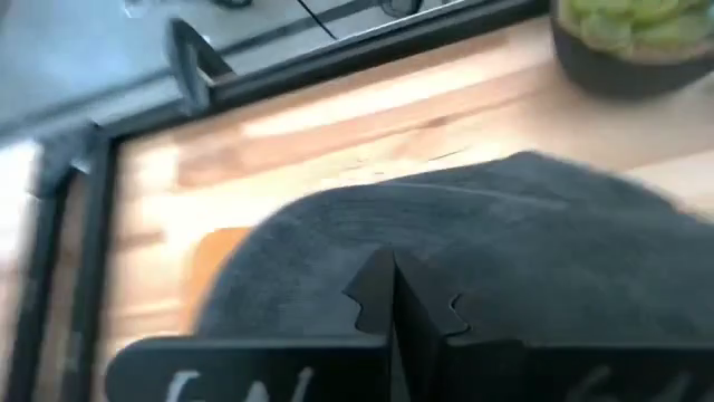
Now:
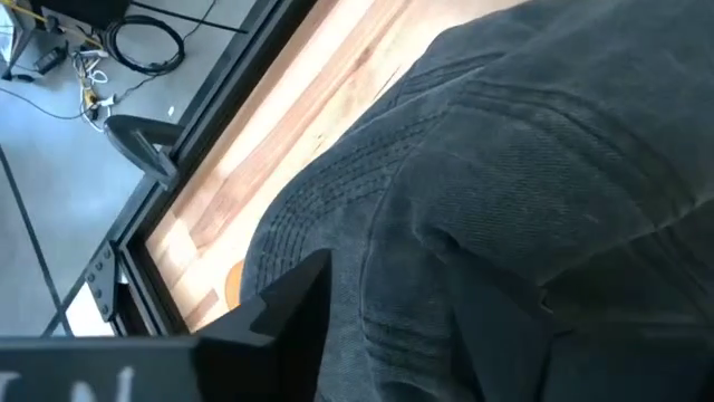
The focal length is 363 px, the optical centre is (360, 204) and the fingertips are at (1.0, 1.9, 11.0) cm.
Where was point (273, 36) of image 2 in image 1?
[372, 53]
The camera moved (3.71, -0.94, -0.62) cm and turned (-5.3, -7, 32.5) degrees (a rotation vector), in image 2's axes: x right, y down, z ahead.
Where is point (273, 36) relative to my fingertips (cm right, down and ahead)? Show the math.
In image 1: (372, 53)
Lens distortion: small
Without the rotation = (372, 53) rotated by (5.3, 7, -32.5) degrees = (319, 20)
Parallax in x = 319 - 273 = 46 px
Pixels from centre = 319 - 360 = -41 px
Depth = (focal length * move right - pixels from centre * move ahead) / parallax = (363 * 3.71 - (-41) * (-0.62)) / 46 = (1346.73 - 25.42) / 46 = 1321.31 / 46 = 28.7 cm
Right of the camera = (x - centre x) * depth / focal length = (273 - 360) * 28.7 / 363 = -6.9 cm
Down from the camera = (y - centre y) * depth / focal length = (36 - 204) * 28.7 / 363 = -13.3 cm
From the fingertips = (right, down, depth) - fingertips = (-6.9, -13.3, 28.7) - (1.0, 1.9, 11.0) = (-7.9, -15.2, 17.7) cm
Would the fingertips close on that exact spot? no
